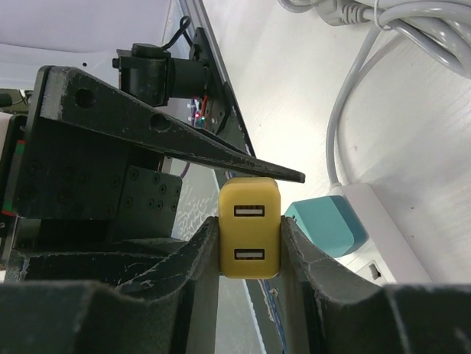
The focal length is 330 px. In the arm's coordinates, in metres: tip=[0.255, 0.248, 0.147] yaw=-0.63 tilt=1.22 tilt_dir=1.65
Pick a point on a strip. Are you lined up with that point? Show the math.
Strip: at (382, 245)
Spot straight below the gripper: (435, 200)
Offset right in the picture ≈ -0.023 m
Offset up in the picture ≈ -0.033 m
Picture right, in the arm's axes = (cos(yaw), sin(yaw)) = (cos(-0.63), sin(-0.63)) = (0.808, -0.589)
Picture up, in the arm's axes = (-sin(yaw), cos(yaw)) = (0.589, 0.808)
Move = offset right * picture right + offset up * picture up = -0.023 * (0.808, -0.589) + (-0.033) * (0.589, 0.808) = (-0.038, -0.013) m
Goal = tip + move = (0.255, 0.248) + (-0.038, -0.013) = (0.217, 0.235) m
Length of the move = sqrt((-0.038)^2 + (-0.013)^2) = 0.040 m
Lined up (within 0.02 m)? 0.040 >= 0.02, so no
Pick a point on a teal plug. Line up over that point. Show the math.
Teal plug: at (321, 222)
Spot straight below the gripper: (435, 200)
Offset right in the picture ≈ -0.041 m
Offset up in the picture ≈ -0.016 m
Picture right, in the arm's axes = (cos(yaw), sin(yaw)) = (cos(-0.63), sin(-0.63)) = (0.808, -0.589)
Picture up, in the arm's axes = (-sin(yaw), cos(yaw)) = (0.589, 0.808)
Move = offset right * picture right + offset up * picture up = -0.041 * (0.808, -0.589) + (-0.016) * (0.589, 0.808) = (-0.043, 0.011) m
Goal = tip + move = (0.255, 0.248) + (-0.043, 0.011) = (0.212, 0.259) m
Length of the move = sqrt((-0.043)^2 + 0.011^2) = 0.044 m
Lined up before the move (within 0.02 m)? 0.044 >= 0.02, so no
